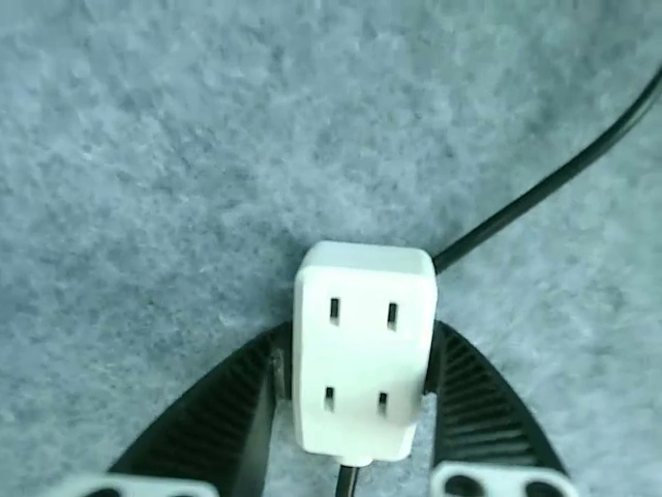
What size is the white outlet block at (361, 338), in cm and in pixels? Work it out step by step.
True size ≈ 5.5 cm
Edge pixels: (351, 466), (369, 244)
Size in pixels = sqrt((369 - 351)^2 + (466 - 244)^2) = 223 px
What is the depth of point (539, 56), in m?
0.106
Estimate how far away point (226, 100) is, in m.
0.102
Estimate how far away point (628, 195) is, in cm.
11.8
